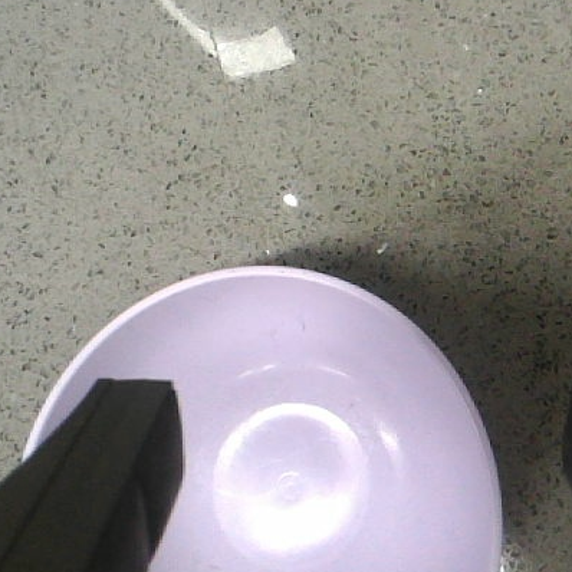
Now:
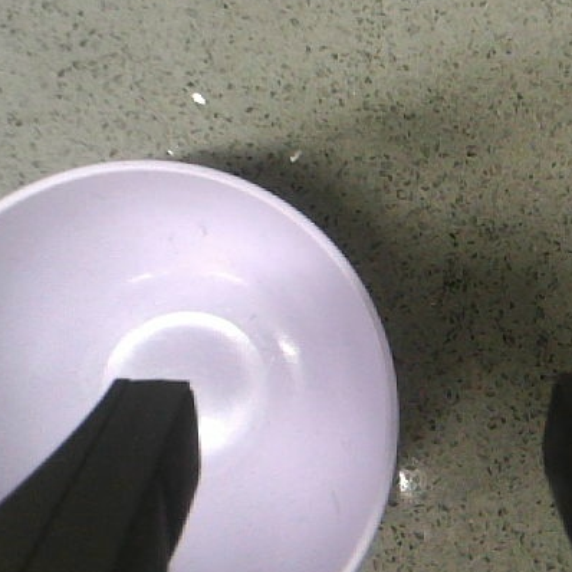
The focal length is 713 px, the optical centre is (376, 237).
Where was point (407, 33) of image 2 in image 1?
[481, 126]
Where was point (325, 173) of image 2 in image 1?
[411, 262]
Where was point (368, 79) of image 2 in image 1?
[446, 172]
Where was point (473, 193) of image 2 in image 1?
[557, 274]
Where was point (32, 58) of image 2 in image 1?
[143, 174]
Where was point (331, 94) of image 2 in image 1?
[412, 187]
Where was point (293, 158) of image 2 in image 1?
[380, 251]
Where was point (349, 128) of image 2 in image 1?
[432, 219]
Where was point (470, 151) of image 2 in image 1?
[550, 234]
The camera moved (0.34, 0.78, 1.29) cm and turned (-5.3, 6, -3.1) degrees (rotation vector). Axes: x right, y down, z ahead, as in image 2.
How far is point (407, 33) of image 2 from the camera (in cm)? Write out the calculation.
Same point in image 1: (481, 126)
Lens distortion: small
Without the rotation = (481, 126) rotated by (5.3, -6, 3.1) degrees = (414, 63)
Disparity in y = 63 - 33 = 30 px
Pixels from centre = 63 - 237 = -174 px
Depth = (focal length * move down - pixels from centre * move ahead) / disparity = (713 * 0.78 - (-174) * 1.29) / 30 = (556.14 - (-224.46)) / 30 = 780.6 / 30 = 26.0 cm
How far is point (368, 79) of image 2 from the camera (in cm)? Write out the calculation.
Same point in image 1: (446, 172)
Lens distortion: small
Without the rotation = (446, 172) rotated by (5.3, -6, 3.1) degrees = (377, 107)
Disparity in y = 107 - 79 = 28 px
Pixels from centre = 107 - 237 = -130 px
Depth = (focal length * move down - pixels from centre * move ahead) / disparity = (713 * 0.78 - (-130) * 1.29) / 28 = (556.14 - (-167.7)) / 28 = 723.84 / 28 = 25.9 cm
